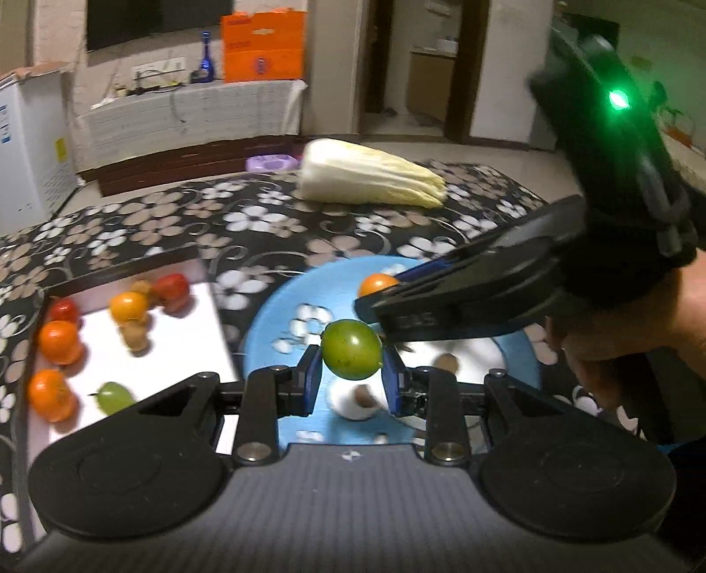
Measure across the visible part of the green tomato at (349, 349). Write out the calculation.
Physical size ≈ 2.7 cm
Opposite edges: (321, 349), (381, 349)
Size in the image = 381 − 321 = 60 px
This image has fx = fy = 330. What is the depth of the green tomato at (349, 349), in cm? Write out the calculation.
Depth = focal length × physical size ÷ size in the image = 330 × 2.7 ÷ 60 = 14.9 cm
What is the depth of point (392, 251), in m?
0.368
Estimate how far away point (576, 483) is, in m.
0.041
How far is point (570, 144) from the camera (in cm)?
7.8
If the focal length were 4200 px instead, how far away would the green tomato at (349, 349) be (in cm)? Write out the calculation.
Depth = focal length × physical size ÷ size in the image = 4200 × 2.7 ÷ 60 = 189.0 cm
